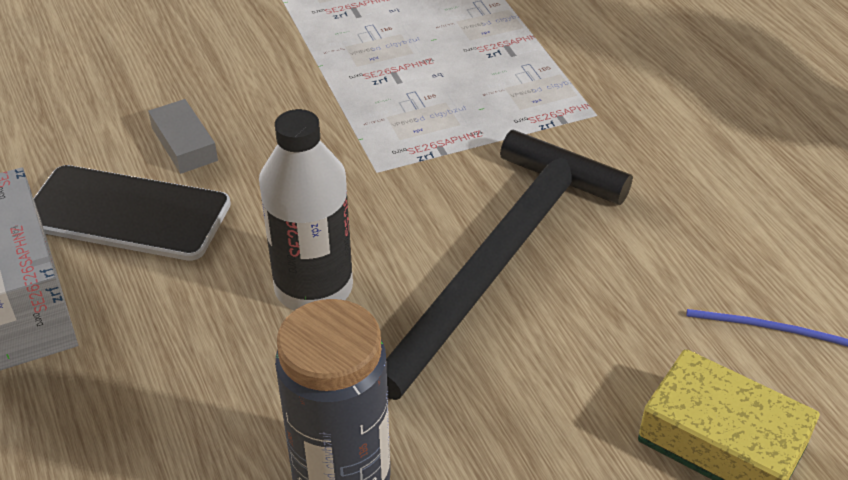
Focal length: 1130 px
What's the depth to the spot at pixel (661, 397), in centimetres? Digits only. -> 75
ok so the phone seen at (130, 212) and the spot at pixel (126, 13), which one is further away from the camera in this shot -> spot at pixel (126, 13)
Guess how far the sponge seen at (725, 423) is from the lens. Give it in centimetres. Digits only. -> 73
